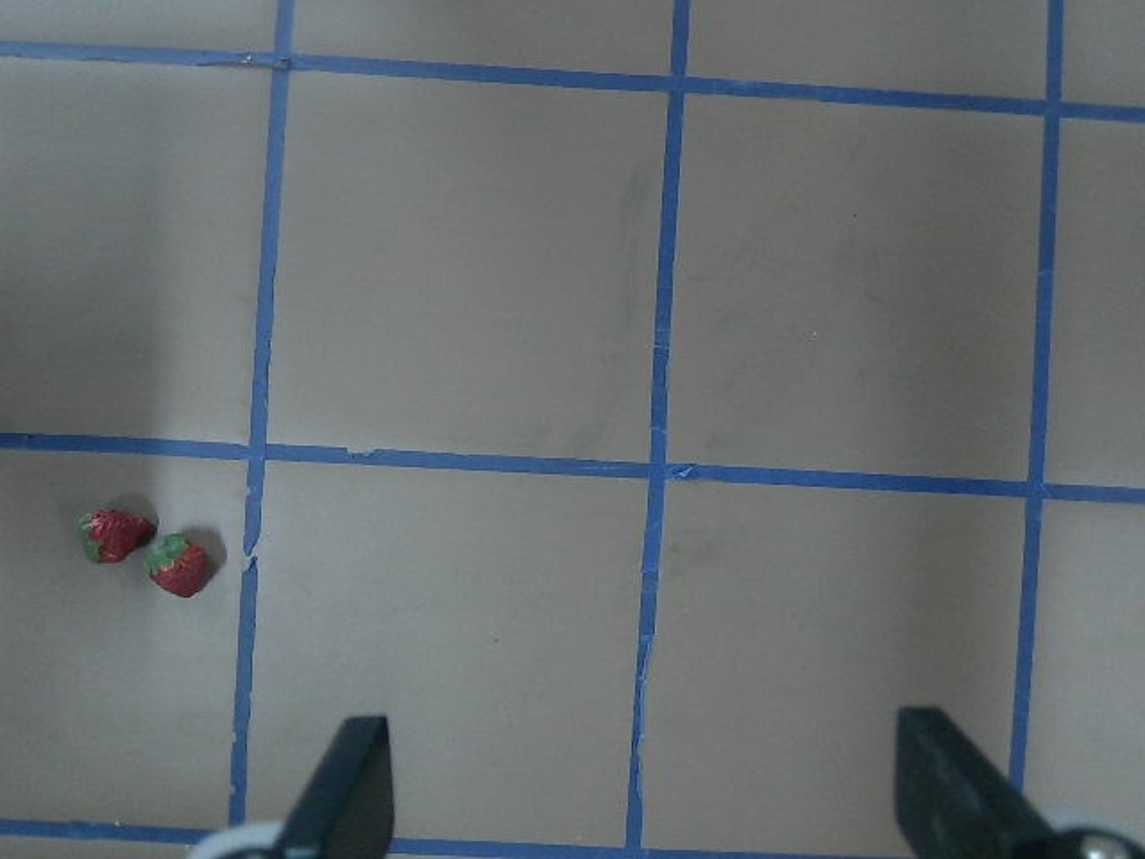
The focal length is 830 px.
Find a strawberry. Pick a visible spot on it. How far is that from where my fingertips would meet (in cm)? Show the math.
Where the fingertips would meet: at (637, 731), depth ~ 16.0 cm
Strawberry: at (113, 535), depth ~ 48.1 cm
Ahead = object depth - fingertip depth = 48.1 - 16.0 = 32.1 cm
Right of the fingertips ~ -28.0 cm
Down from the fingertips ~ 0.2 cm
Total distance = sqrt(ahead**2 + right**2 + down**2) = sqrt(32.1**2 + (-28.0)**2 + 0.2**2) = 42.6 cm
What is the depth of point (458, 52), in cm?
51.0
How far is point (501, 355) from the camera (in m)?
0.508
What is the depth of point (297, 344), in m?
0.505
